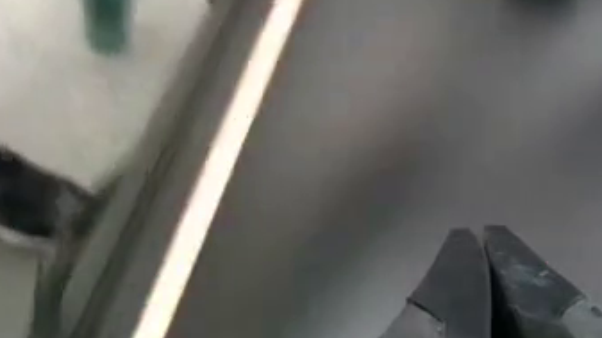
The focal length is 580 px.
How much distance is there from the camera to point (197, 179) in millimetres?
218

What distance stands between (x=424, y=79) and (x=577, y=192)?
99 mm

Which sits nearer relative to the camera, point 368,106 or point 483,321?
point 483,321

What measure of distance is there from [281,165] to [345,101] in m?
0.05

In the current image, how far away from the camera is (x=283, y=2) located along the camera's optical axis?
25.9cm

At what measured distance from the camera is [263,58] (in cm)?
24.6

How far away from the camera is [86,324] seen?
0.620ft

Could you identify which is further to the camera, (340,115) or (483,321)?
(340,115)

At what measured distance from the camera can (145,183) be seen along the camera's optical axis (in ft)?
0.69

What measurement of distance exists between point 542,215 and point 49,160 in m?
0.91

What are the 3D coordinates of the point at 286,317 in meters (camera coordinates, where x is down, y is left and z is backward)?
(0.052, 0.004, -0.211)

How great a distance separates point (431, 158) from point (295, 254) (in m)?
0.08

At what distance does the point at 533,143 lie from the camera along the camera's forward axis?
28.2 centimetres

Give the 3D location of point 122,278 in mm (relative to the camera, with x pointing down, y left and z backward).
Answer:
(35, 55, -199)

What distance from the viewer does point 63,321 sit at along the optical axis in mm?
188

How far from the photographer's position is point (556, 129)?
0.29 meters

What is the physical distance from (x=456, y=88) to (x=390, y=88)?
1.51 inches

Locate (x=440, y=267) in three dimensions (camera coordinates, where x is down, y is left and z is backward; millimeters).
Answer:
(15, -21, -85)

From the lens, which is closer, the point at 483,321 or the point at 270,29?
the point at 483,321

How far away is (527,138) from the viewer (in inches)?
11.13
